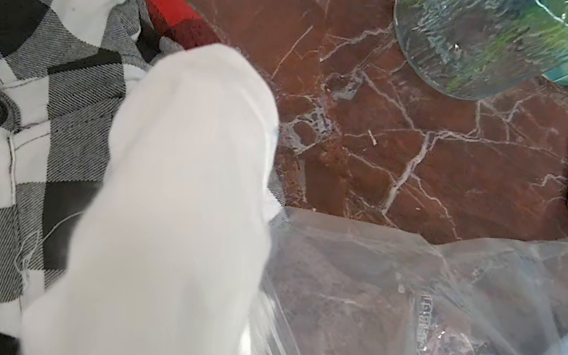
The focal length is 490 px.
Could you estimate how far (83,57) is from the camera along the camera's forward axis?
0.23 metres

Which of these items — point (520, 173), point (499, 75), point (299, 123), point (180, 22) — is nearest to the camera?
point (180, 22)

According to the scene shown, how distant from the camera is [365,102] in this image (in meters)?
0.44

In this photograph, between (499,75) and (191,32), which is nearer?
(191,32)

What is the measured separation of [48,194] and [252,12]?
24.9 cm

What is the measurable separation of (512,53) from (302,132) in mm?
162

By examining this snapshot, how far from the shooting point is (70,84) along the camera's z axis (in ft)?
0.75

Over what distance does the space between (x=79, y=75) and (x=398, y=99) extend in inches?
11.46

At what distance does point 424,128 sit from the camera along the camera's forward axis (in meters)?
0.46

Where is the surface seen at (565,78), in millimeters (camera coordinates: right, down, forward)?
(236, -82, 520)

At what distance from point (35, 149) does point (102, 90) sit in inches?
1.70

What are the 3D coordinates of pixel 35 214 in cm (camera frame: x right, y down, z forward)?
(-11.6, 1.6, 20.8)

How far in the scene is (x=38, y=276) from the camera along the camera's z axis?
0.20 m

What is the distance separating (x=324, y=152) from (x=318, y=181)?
23 millimetres

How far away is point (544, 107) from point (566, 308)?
164 millimetres

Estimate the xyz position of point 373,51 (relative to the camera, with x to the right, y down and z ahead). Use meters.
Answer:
(0.068, -0.100, 0.450)

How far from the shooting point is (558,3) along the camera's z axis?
1.269 ft

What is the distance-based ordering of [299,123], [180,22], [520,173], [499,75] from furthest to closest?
[520,173] → [499,75] → [299,123] → [180,22]

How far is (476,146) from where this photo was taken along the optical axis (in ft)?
1.56

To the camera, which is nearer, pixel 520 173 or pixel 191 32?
pixel 191 32

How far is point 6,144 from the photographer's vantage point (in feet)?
0.70

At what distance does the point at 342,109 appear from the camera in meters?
0.42
